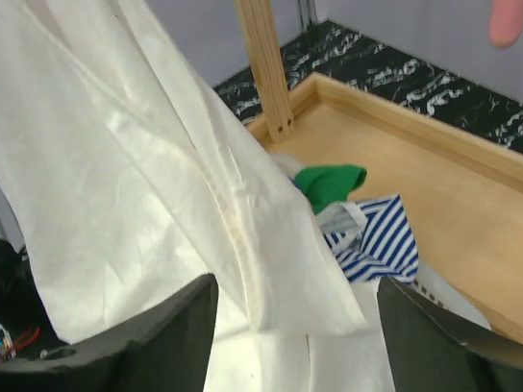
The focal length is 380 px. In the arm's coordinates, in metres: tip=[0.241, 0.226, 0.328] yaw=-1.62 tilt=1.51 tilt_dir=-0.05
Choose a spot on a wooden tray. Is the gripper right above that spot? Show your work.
Wooden tray: at (508, 226)
Going straight down, the gripper lands at: (325, 379)
Error right in the picture ~ 0.236 m
Error up in the picture ~ 0.225 m
Picture right, in the arm's axes = (cos(yaw), sin(yaw)) = (cos(-1.62), sin(-1.62)) = (-0.049, -0.999)
Picture up, in the arm's axes = (-sin(yaw), cos(yaw)) = (0.999, -0.049)
Move = error right * picture right + error up * picture up = 0.236 * (-0.049, -0.999) + 0.225 * (0.999, -0.049) = (0.213, -0.247) m
Target = tip + move = (0.241, 0.226) + (0.213, -0.247) = (0.454, -0.021) m
Distance to move = sqrt(0.213**2 + (-0.247)**2) = 0.326 m
Lined up (within 0.02 m)? 0.326 >= 0.02, so no
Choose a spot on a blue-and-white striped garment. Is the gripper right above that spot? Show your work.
Blue-and-white striped garment: at (384, 250)
Going straight down, the gripper lands at: (325, 379)
Error right in the picture ~ 0.058 m
Error up in the picture ~ 0.126 m
Picture right, in the arm's axes = (cos(yaw), sin(yaw)) = (cos(-1.62), sin(-1.62)) = (-0.049, -0.999)
Picture up, in the arm's axes = (-sin(yaw), cos(yaw)) = (0.999, -0.049)
Move = error right * picture right + error up * picture up = 0.058 * (-0.049, -0.999) + 0.126 * (0.999, -0.049) = (0.123, -0.064) m
Target = tip + move = (0.241, 0.226) + (0.123, -0.064) = (0.364, 0.162) m
Distance to move = sqrt(0.123**2 + (-0.064)**2) = 0.139 m
Lined up (within 0.02 m)? 0.139 >= 0.02, so no
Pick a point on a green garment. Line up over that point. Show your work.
Green garment: at (328, 184)
Going straight down, the gripper lands at: (325, 379)
Error right in the picture ~ 0.010 m
Error up in the picture ~ 0.227 m
Picture right, in the arm's axes = (cos(yaw), sin(yaw)) = (cos(-1.62), sin(-1.62)) = (-0.049, -0.999)
Picture up, in the arm's axes = (-sin(yaw), cos(yaw)) = (0.999, -0.049)
Move = error right * picture right + error up * picture up = 0.010 * (-0.049, -0.999) + 0.227 * (0.999, -0.049) = (0.226, -0.021) m
Target = tip + move = (0.241, 0.226) + (0.226, -0.021) = (0.467, 0.205) m
Distance to move = sqrt(0.226**2 + (-0.021)**2) = 0.227 m
Lined up before the move (within 0.02 m)? 0.227 >= 0.02, so no
